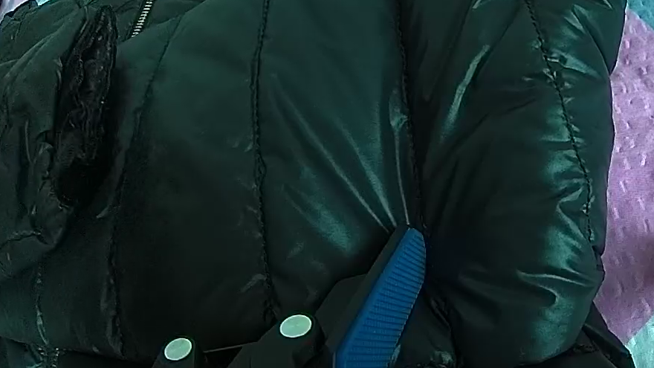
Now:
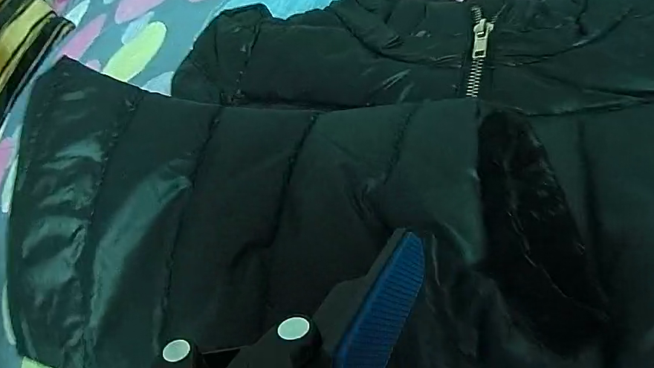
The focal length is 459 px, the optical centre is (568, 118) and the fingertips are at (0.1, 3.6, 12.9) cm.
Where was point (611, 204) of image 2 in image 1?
[160, 79]
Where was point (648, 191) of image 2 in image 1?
[190, 60]
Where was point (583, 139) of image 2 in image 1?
[173, 33]
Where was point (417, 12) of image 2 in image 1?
out of view
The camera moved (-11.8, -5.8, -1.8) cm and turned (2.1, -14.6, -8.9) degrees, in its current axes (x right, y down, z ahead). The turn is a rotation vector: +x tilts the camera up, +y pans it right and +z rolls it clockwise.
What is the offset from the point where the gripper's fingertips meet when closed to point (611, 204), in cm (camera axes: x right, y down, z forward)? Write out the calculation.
In image 1: (160, 79)
Lens distortion: too large to triangulate
Depth by eye ≈ 15.9 cm
Right of the camera = (x - centre x) * depth / focal length = (611 - 568) * 15.9 / 459 = 1.5 cm
Down from the camera = (y - centre y) * depth / focal length = (204 - 118) * 15.9 / 459 = 3.0 cm
From the fingertips = (right, down, depth) - fingertips = (1.5, 3.0, 15.9) - (0.1, 3.6, 12.9) = (1.4, -0.6, 3.0) cm
Would the fingertips close on that exact spot? no
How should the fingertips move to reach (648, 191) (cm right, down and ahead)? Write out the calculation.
In image 1: (190, 60)
Lens distortion: too large to triangulate
Depth by eye ≈ 16.2 cm
Right of the camera = (x - centre x) * depth / focal length = (648 - 568) * 16.2 / 459 = 2.8 cm
Down from the camera = (y - centre y) * depth / focal length = (191 - 118) * 16.2 / 459 = 2.6 cm
From the fingertips = (right, down, depth) - fingertips = (2.8, 2.6, 16.2) - (0.1, 3.6, 12.9) = (2.7, -1.0, 3.3) cm
Would the fingertips close on that exact spot? no
